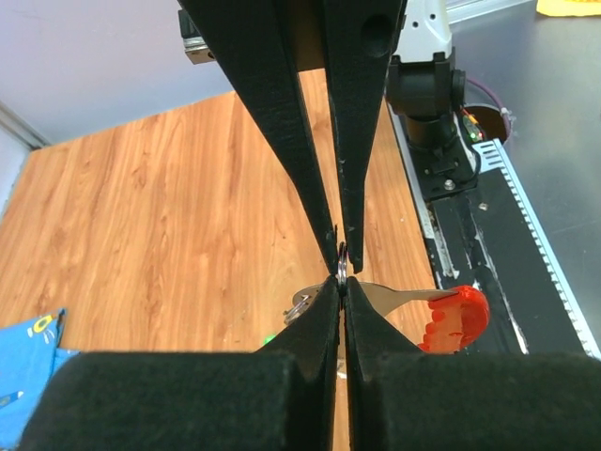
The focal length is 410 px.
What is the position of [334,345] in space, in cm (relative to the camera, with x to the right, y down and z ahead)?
(0.7, 2.5, 8.4)

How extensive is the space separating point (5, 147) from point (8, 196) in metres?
0.11

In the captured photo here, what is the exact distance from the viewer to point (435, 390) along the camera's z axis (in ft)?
0.10

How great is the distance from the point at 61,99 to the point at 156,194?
1.123ft

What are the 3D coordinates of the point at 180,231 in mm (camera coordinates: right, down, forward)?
(-174, 9, 618)

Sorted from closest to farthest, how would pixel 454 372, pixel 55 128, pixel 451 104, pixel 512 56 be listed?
pixel 454 372, pixel 451 104, pixel 512 56, pixel 55 128

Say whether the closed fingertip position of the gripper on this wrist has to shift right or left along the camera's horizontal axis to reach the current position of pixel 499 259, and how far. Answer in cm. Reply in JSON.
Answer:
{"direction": "right", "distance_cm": 20.7}

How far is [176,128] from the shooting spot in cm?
76.2

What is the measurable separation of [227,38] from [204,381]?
7.9cm

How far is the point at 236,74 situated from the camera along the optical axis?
0.322 feet

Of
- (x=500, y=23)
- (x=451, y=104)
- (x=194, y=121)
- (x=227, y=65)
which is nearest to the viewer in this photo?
(x=227, y=65)

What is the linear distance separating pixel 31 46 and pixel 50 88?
0.08m

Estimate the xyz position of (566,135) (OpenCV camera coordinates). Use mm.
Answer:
(343, -116, 487)

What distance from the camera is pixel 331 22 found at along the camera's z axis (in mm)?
90

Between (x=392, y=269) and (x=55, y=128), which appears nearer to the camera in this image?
(x=392, y=269)

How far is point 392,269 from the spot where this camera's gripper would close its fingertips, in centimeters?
34.0

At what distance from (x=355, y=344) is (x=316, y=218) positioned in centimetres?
5.1

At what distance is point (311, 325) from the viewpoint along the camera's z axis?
0.315 ft

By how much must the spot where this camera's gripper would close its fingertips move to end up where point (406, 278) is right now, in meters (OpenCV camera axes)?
(0.108, 0.042, 0.312)

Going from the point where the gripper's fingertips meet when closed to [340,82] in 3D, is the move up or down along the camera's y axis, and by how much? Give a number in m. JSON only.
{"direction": "up", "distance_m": 0.056}

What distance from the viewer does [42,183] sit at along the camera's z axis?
2.622ft

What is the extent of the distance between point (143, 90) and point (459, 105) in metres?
0.63

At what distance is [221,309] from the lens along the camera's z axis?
0.52 meters

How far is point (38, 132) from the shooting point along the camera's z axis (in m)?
0.90

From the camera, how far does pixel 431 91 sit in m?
0.43

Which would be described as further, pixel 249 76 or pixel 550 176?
pixel 550 176

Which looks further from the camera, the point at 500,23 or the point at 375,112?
the point at 500,23
